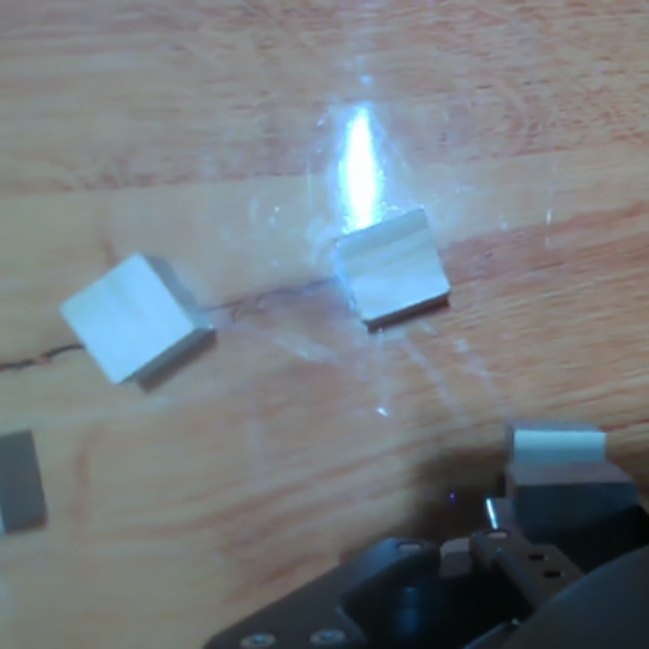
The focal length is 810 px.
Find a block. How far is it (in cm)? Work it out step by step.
Location: (134, 316)
Edges: (107, 275), (167, 362)
Size in the image = sqrt((167 - 107)^2 + (362 - 275)^2) = 106 px
Physical size ≈ 3.3 cm
Distance from the camera = focal length * physical size / size in the image = 810 * 3.3 / 106 = 25.2 cm
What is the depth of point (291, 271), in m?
0.28
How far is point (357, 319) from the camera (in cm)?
28.6
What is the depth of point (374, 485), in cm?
28.6
